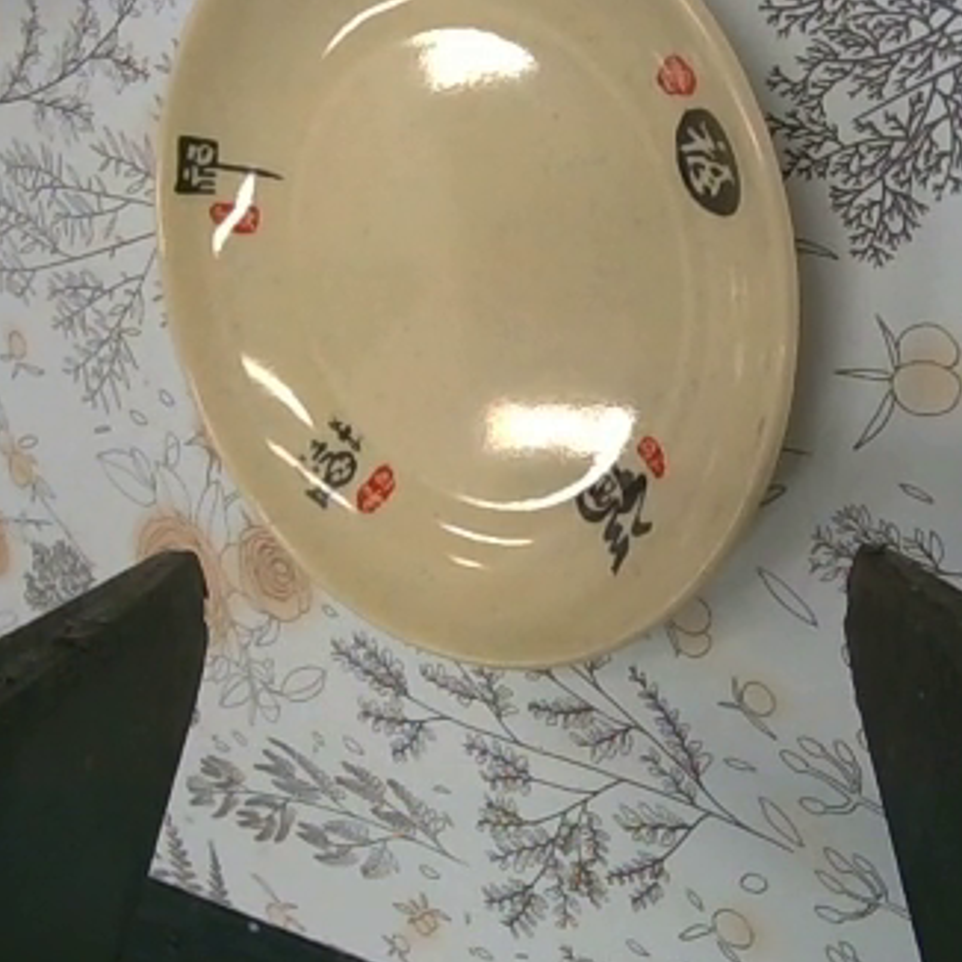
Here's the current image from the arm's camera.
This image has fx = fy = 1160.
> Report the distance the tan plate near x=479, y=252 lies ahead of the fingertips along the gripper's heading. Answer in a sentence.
The tan plate near x=479, y=252 lies ahead of the gripper tips, along the gripper axis, by 9.1 cm.
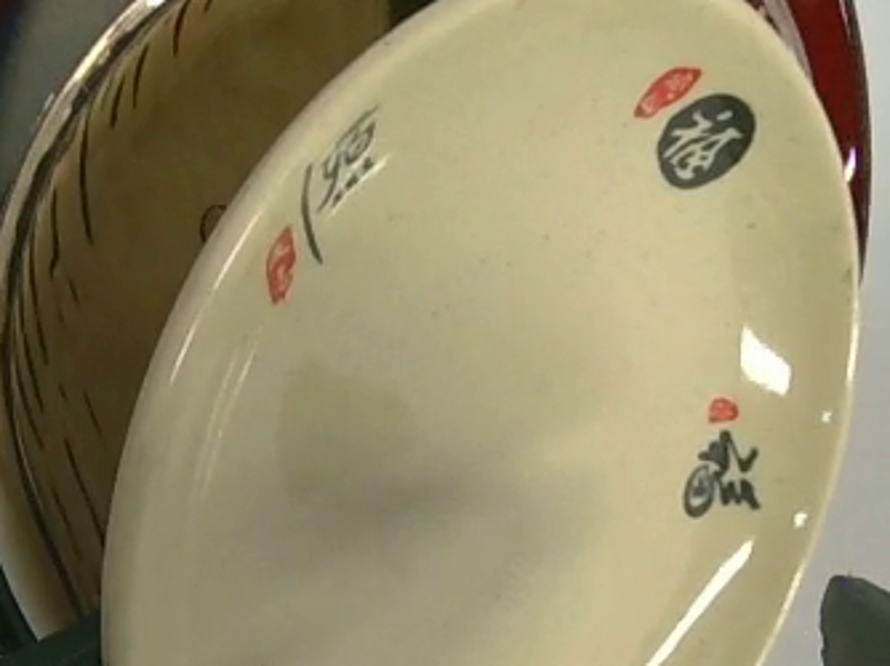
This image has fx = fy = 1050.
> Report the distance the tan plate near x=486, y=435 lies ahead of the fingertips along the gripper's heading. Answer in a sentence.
The tan plate near x=486, y=435 lies ahead of the gripper tips, along the gripper axis, by 1.6 cm.
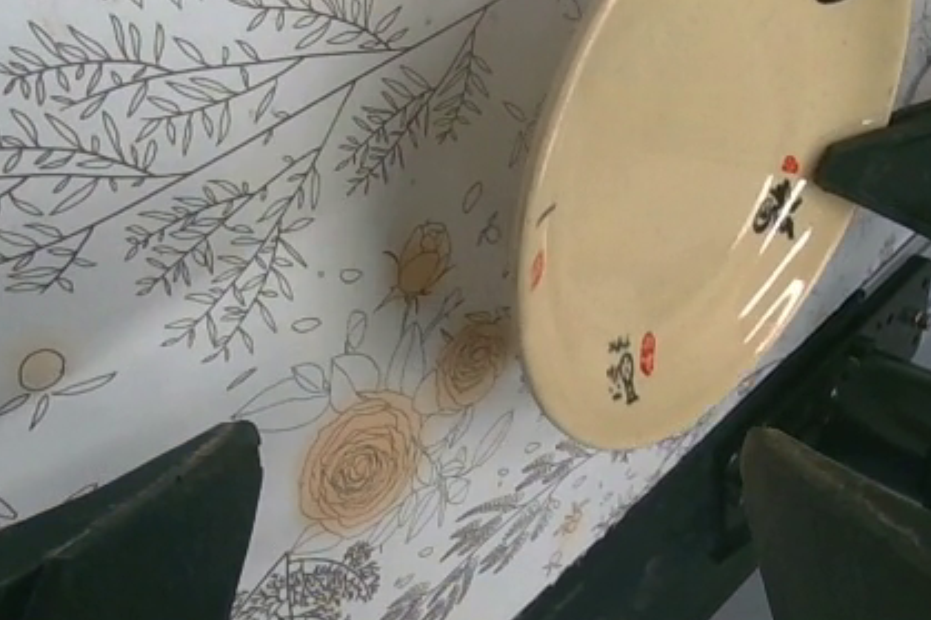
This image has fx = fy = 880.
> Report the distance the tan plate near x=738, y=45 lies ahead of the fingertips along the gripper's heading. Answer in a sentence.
The tan plate near x=738, y=45 lies ahead of the gripper tips, along the gripper axis, by 11.8 cm.
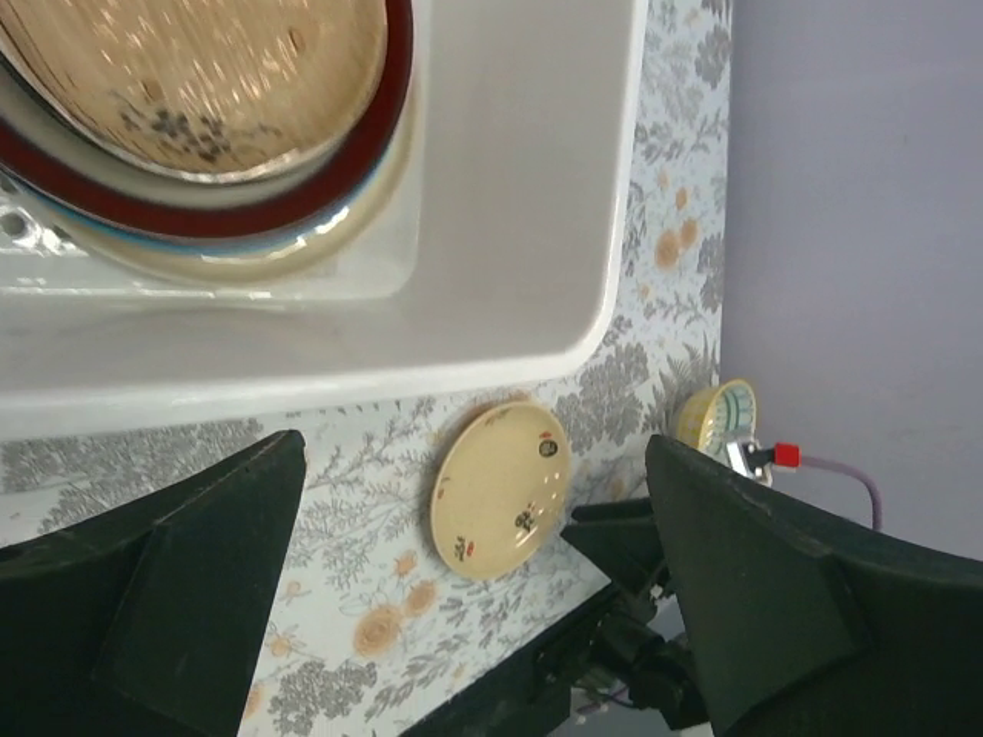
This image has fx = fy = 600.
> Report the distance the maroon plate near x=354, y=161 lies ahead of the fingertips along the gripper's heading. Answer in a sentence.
The maroon plate near x=354, y=161 lies ahead of the gripper tips, along the gripper axis, by 17.6 cm.
